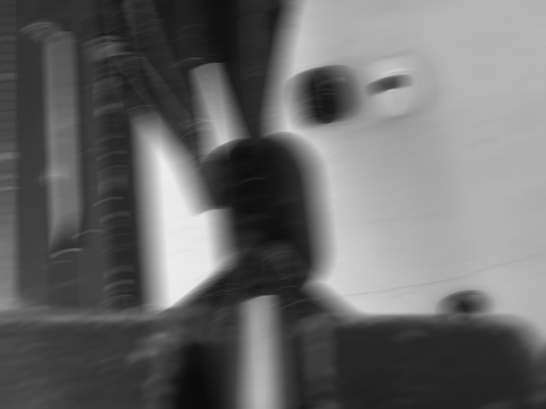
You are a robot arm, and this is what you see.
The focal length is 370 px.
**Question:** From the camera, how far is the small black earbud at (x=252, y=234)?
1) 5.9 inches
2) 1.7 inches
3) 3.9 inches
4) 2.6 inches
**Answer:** 1)

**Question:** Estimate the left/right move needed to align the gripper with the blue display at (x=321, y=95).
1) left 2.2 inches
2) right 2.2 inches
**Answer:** 2)

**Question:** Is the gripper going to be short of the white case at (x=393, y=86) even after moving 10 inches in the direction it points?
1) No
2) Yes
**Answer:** 1)

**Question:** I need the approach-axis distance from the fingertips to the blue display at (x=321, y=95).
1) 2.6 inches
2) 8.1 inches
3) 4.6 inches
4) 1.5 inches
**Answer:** 2)

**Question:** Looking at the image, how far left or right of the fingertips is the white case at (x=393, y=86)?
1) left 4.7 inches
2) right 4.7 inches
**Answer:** 2)

